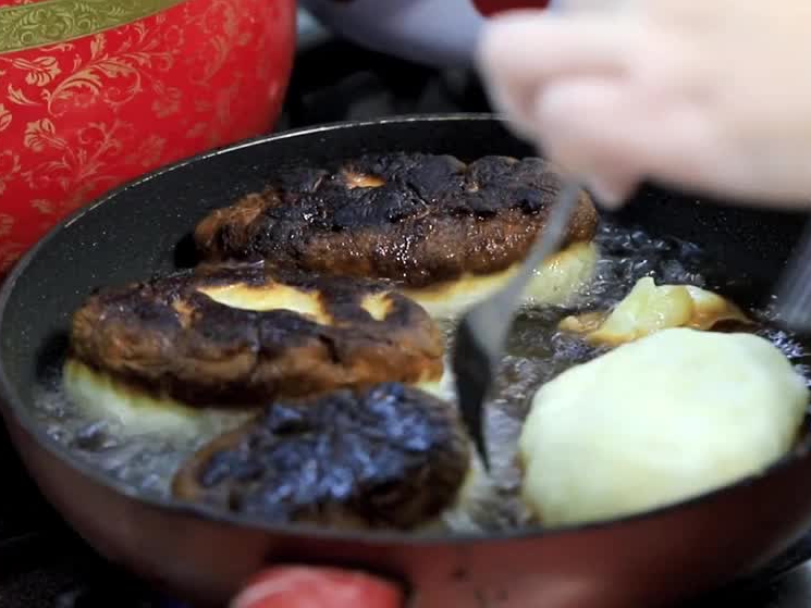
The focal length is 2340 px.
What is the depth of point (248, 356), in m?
0.712
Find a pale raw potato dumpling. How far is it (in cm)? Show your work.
Position in the image: (658, 423)
Edge pixels: (524, 468), (800, 379)
Size in pixels = √((800 − 524)² + (468 − 379)²) = 290 px
Physical size ≈ 8.4 cm
Depth = focal length × physical size ÷ size in pixels = 2340 × 8.4 ÷ 290 = 67.8 cm
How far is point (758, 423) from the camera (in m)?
0.681
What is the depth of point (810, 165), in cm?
56.7
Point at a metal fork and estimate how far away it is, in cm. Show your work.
Position in the image: (498, 324)
Edge pixels: (464, 427), (567, 180)
Size in pixels = √((567 − 464)² + (427 − 180)²) = 268 px
Physical size ≈ 7.9 cm
Depth = focal length × physical size ÷ size in pixels = 2340 × 7.9 ÷ 268 = 69.0 cm
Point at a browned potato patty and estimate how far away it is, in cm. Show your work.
Position in the image: (255, 335)
Edge pixels: (71, 335), (442, 338)
Size in pixels = √((442 − 71)² + (338 − 335)²) = 371 px
Physical size ≈ 11.4 cm
Depth = focal length × physical size ÷ size in pixels = 2340 × 11.4 ÷ 371 = 71.9 cm
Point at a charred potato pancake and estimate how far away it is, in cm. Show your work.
Position in the image: (408, 224)
Edge pixels: (203, 221), (596, 230)
Size in pixels = √((596 − 203)² + (230 − 221)²) = 393 px
Physical size ≈ 13.3 cm
Depth = focal length × physical size ÷ size in pixels = 2340 × 13.3 ÷ 393 = 79.2 cm
